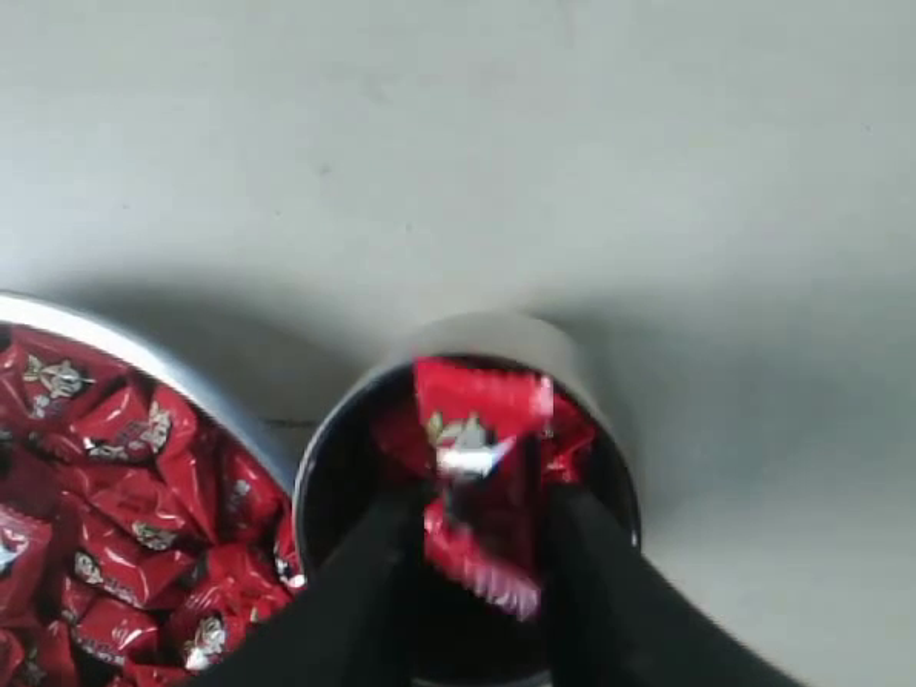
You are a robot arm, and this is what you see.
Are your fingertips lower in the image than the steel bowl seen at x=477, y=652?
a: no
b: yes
a
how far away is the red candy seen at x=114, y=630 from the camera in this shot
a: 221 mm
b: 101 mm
a
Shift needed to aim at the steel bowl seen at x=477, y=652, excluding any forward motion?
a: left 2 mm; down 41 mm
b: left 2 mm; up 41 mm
a
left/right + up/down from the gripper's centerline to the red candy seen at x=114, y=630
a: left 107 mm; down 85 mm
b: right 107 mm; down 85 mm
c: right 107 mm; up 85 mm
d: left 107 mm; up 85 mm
a
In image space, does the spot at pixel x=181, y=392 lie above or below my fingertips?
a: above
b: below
a
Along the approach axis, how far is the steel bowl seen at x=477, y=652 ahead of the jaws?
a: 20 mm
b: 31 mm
a
